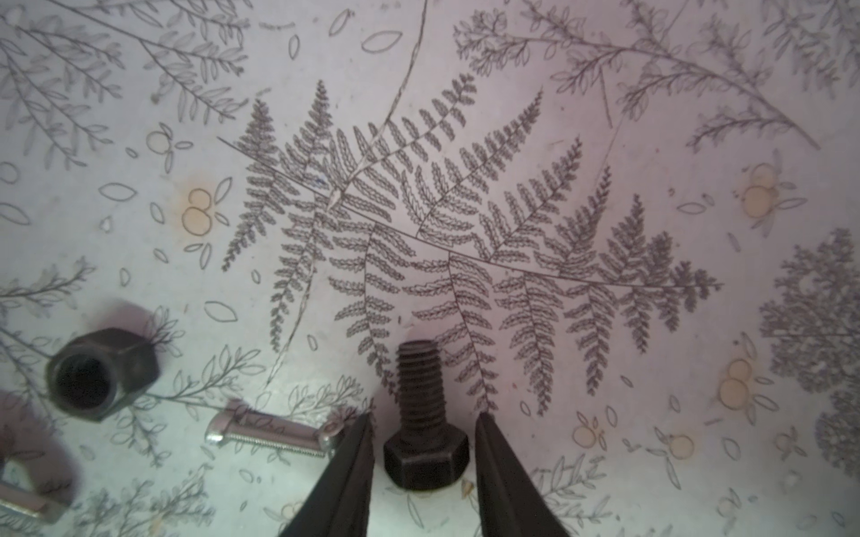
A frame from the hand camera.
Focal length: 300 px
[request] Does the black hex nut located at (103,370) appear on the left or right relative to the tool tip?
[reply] Left.
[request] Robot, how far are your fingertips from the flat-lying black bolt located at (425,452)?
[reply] 5 mm.
